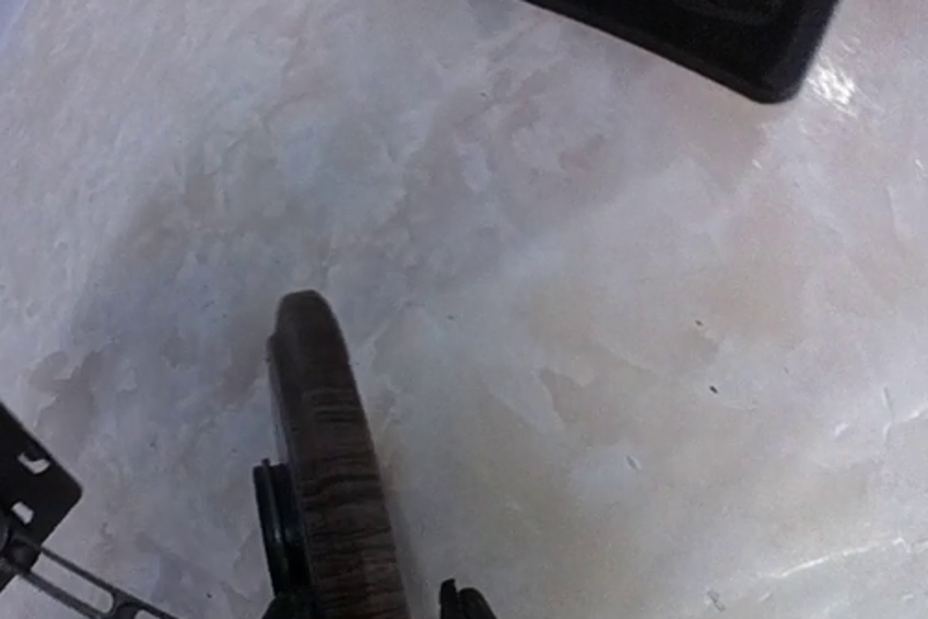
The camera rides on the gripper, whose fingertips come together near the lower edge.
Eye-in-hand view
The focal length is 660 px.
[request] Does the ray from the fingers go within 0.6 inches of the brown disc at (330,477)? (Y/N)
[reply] N.
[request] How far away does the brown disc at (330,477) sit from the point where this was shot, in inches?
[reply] The brown disc at (330,477) sits about 3.4 inches away.
